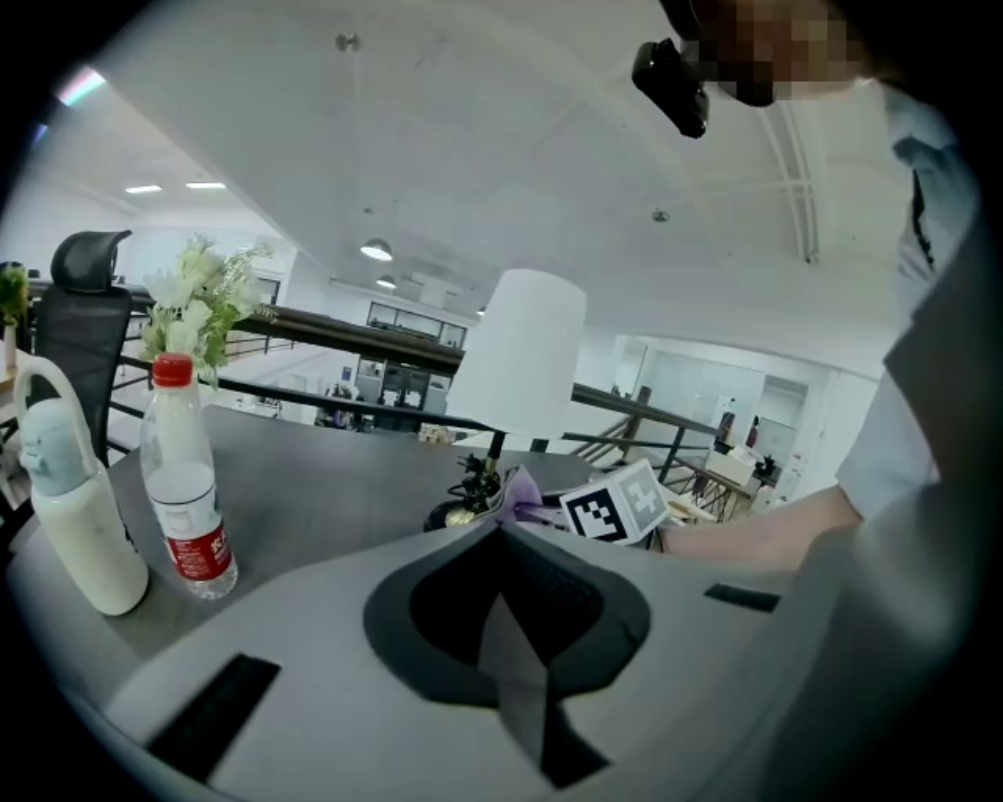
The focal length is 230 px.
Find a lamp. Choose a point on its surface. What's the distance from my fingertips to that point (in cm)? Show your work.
Where the fingertips would meet: at (517, 508), depth ≈ 11.0 cm
Lamp: at (516, 362), depth ≈ 23.9 cm
Ahead = object depth - fingertip depth = 23.9 - 11.0 = 12.9 cm
Right of the fingertips ≈ 0.8 cm
Down from the fingertips ≈ -9.2 cm
Total distance = sqrt(ahead^2 + right^2 + down^2) = sqrt(12.9^2 + 0.8^2 + (-9.2)^2) = 15.9 cm
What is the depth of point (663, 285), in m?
3.06
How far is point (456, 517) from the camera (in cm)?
32.4
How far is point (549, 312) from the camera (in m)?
0.24
